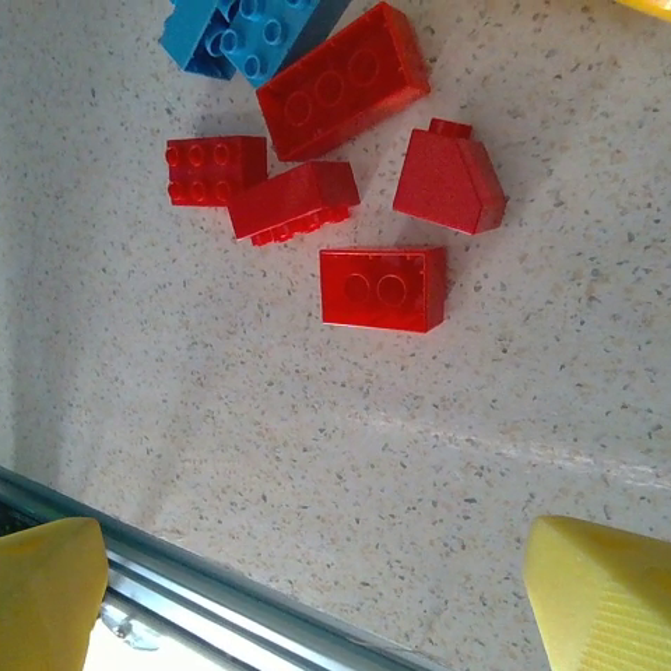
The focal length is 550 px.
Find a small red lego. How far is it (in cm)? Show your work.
Pixel: (373, 287)
Edge pixels: (322, 291), (446, 289)
Size in pixels = sqrt((446 - 322)^2 + (291 - 289)^2) = 124 px
True size ≈ 5.1 cm
Depth = focal length * true size / size in pixels = 550 * 5.1 / 124 = 22.6 cm
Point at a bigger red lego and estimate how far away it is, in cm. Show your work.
Pixel: (364, 73)
Edge pixels: (269, 132), (416, 40)
Size in pixels = sqrt((416 - 269)^2 + (132 - 40)^2) = 173 px
True size ≈ 6.7 cm
Depth = focal length * true size / size in pixels = 550 * 6.7 / 173 = 21.3 cm
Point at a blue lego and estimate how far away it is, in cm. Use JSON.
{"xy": [270, 34], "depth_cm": 22.1}
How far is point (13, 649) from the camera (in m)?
0.07
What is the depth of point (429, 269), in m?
0.21
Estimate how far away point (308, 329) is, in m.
0.27
